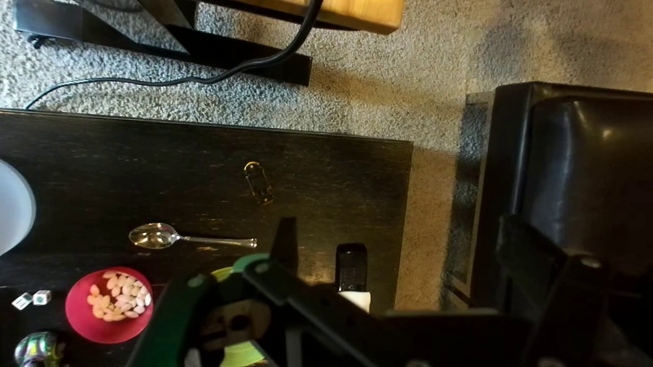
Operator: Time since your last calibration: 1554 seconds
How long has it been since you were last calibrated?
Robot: It has been 1554 seconds since my last calibration.
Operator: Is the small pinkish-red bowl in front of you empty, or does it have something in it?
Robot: It isn't empty; it holds a pile of small, pale, bean-like pieces.
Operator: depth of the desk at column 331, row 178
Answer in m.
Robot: 0.654
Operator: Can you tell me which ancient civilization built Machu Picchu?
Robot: Machu Picchu was built by the Inca, in the 15th century.
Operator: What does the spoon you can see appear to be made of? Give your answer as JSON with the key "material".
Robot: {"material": "metal"}
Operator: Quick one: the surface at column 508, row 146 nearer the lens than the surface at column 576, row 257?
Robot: No.
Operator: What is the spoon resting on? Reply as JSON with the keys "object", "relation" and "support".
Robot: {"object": "spoon", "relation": "on", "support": "dark table"}
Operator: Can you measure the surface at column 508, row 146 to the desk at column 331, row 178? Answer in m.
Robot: 0.498
